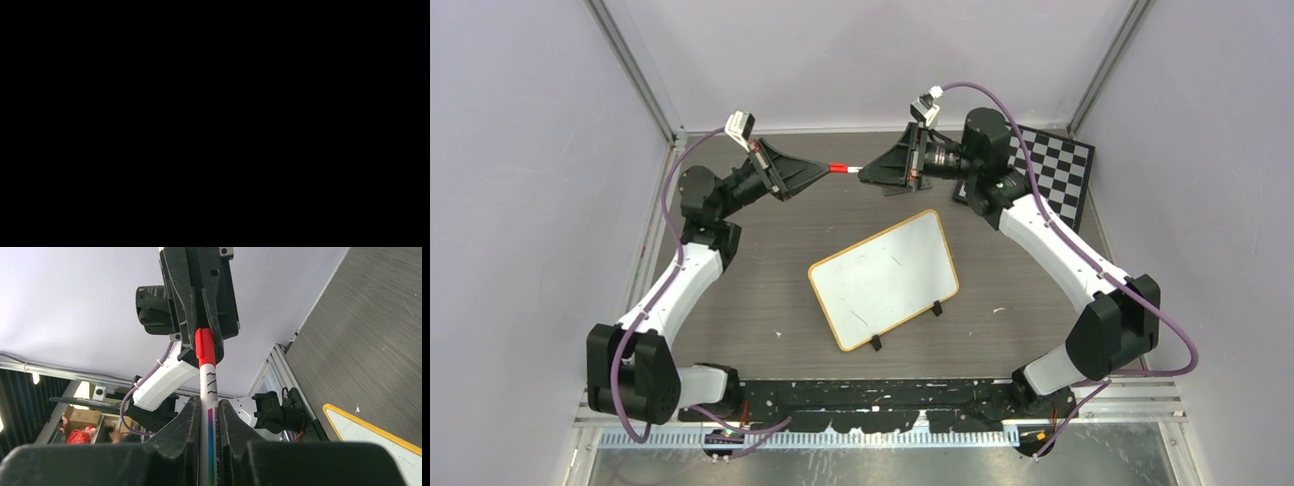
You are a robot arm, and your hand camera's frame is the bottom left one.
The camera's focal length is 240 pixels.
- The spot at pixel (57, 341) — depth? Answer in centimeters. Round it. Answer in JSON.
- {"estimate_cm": 78}
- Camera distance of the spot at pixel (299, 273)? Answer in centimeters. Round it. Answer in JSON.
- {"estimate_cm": 68}
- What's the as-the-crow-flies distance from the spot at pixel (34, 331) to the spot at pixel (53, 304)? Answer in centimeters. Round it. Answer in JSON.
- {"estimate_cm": 13}
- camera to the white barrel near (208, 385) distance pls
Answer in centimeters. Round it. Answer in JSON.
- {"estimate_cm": 13}
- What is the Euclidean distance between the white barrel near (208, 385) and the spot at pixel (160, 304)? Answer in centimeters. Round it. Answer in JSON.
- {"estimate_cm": 22}
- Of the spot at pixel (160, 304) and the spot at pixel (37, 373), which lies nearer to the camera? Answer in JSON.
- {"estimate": "spot at pixel (160, 304)"}
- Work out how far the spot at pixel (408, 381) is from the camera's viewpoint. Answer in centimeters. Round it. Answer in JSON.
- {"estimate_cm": 38}
